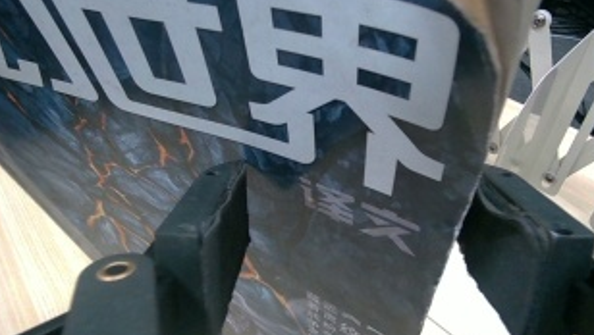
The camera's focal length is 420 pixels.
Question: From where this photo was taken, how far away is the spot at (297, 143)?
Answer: about 0.10 metres

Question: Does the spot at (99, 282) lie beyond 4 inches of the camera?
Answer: no

